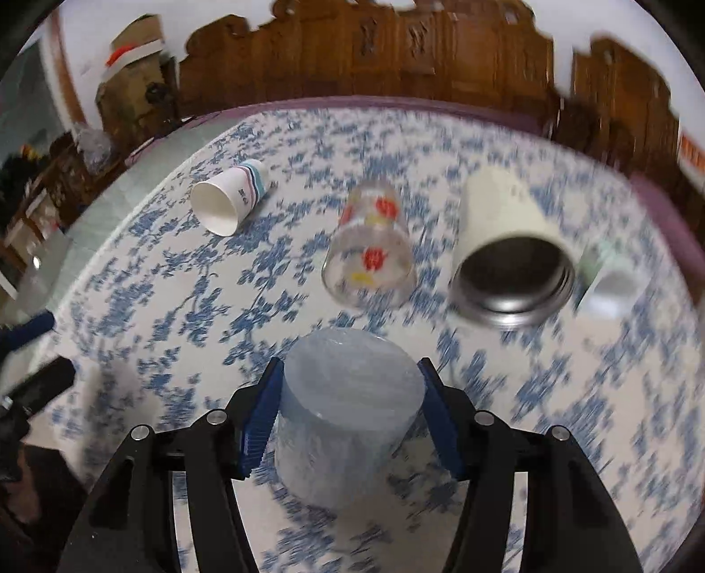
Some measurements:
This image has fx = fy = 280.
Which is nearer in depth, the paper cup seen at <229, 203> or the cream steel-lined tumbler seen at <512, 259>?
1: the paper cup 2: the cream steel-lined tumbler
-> 2: the cream steel-lined tumbler
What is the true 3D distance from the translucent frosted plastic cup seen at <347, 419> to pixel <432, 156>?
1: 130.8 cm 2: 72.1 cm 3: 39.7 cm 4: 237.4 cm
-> 3: 39.7 cm
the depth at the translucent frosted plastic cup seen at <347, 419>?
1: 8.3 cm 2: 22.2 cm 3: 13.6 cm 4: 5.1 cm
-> 1: 8.3 cm
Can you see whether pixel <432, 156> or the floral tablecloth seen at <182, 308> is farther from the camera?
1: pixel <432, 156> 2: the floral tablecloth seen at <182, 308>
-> 1: pixel <432, 156>
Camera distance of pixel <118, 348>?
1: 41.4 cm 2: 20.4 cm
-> 2: 20.4 cm
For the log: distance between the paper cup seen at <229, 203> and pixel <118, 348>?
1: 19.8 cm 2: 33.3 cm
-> 1: 19.8 cm
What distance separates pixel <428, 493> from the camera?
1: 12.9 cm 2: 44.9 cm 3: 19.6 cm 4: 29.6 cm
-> 1: 12.9 cm
